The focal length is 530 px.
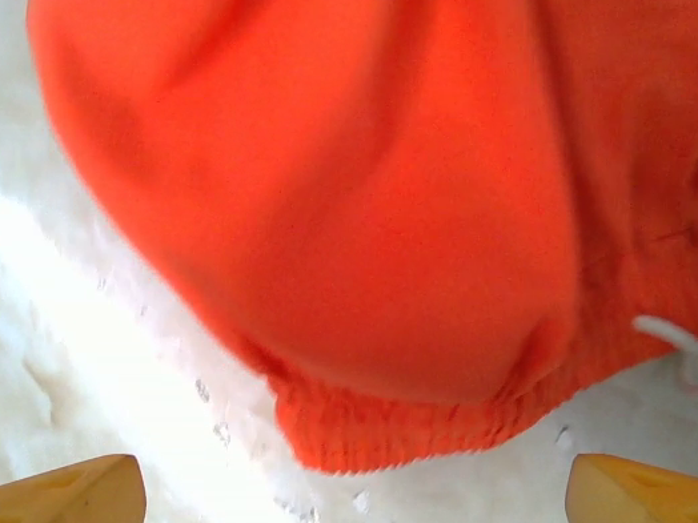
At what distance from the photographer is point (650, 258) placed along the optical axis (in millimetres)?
162

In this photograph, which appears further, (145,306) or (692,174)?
(145,306)

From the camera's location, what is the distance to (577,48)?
0.469ft

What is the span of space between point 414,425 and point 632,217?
92 millimetres

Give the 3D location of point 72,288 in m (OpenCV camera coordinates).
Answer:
(-0.095, 0.009, 0.179)

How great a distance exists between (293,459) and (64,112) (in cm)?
12.9

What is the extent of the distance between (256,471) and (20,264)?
10.8 cm

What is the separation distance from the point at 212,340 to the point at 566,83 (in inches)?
5.36

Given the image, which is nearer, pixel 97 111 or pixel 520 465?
pixel 97 111

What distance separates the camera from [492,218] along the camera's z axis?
0.138 meters

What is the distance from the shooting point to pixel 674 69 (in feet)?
0.476

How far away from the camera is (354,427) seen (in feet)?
0.527

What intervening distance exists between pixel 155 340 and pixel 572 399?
149 mm

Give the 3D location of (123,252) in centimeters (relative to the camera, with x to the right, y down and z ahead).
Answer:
(-7.7, -0.3, 18.0)

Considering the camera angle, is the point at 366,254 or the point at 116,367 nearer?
the point at 366,254

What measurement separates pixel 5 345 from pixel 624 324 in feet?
0.682

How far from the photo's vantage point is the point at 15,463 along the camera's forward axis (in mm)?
179

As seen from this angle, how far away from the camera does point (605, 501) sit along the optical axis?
80 millimetres

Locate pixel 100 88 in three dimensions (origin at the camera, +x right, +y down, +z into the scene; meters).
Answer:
(-0.060, -0.042, 0.128)

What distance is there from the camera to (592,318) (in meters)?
0.165

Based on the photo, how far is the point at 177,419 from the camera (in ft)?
0.593

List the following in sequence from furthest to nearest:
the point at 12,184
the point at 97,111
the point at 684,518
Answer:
the point at 12,184
the point at 97,111
the point at 684,518

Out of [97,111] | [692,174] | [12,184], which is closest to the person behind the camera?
[97,111]
